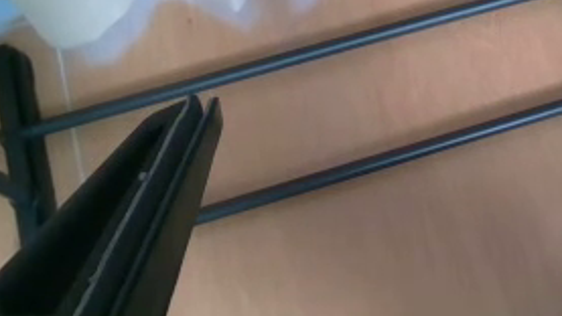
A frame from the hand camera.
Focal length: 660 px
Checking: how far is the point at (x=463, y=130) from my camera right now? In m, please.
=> 0.793 meters
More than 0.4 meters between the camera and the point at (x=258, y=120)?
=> yes
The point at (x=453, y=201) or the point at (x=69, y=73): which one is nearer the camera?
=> the point at (x=453, y=201)
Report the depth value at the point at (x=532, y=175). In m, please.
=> 0.778 meters
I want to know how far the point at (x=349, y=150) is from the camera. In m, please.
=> 0.820 meters
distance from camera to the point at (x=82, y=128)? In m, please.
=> 0.875 meters
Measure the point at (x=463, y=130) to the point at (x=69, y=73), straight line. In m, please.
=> 0.504 meters
